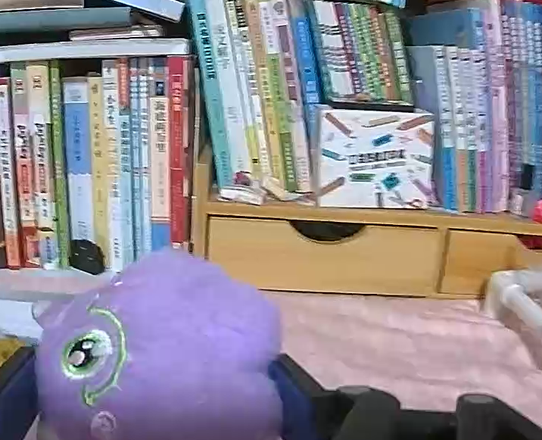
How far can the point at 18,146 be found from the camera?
540mm

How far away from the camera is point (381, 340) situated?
18.74 inches

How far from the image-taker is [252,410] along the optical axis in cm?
12.0

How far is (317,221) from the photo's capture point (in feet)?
1.808

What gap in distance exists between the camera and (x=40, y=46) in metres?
0.503

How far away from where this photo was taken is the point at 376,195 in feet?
1.810

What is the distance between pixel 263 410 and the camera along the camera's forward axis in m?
0.121

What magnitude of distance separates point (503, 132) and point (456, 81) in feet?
0.261

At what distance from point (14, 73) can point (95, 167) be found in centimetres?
13.1

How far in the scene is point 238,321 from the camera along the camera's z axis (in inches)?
5.18

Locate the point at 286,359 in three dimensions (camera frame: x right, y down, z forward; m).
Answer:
(0.004, 0.033, 0.131)

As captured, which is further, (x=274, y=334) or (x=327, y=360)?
(x=327, y=360)

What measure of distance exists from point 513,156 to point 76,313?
1.808 ft

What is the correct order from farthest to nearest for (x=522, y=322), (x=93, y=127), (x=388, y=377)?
(x=93, y=127)
(x=522, y=322)
(x=388, y=377)

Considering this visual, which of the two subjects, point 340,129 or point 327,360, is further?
point 340,129

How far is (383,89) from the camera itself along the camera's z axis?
58.3cm

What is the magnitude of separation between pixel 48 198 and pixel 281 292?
262 millimetres

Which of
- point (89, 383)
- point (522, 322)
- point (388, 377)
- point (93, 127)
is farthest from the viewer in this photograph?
point (93, 127)

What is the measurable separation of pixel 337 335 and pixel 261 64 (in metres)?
0.281

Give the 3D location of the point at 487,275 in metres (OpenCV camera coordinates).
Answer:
(0.232, 0.056, 0.565)

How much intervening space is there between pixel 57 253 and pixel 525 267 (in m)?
0.505

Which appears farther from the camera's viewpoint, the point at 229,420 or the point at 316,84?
the point at 316,84

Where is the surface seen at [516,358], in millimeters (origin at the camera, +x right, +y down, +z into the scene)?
(220, 117, 451)
